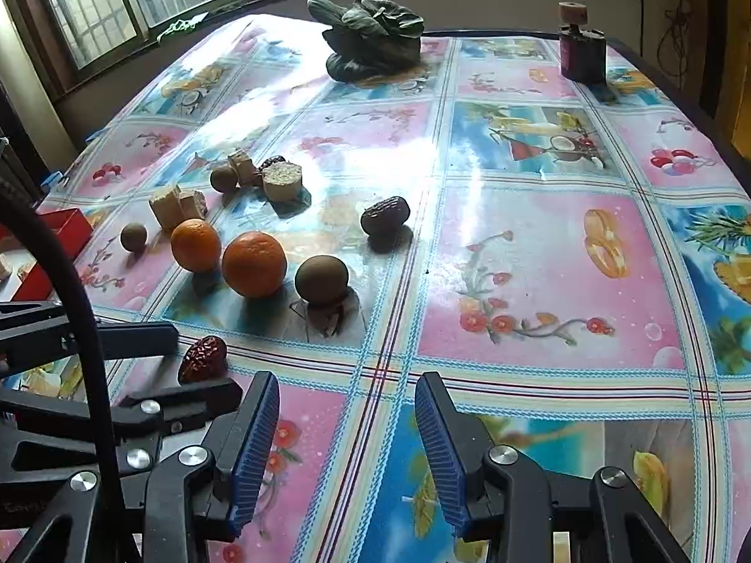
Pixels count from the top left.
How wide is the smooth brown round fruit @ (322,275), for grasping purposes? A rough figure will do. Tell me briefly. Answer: Maybe 27 millimetres.
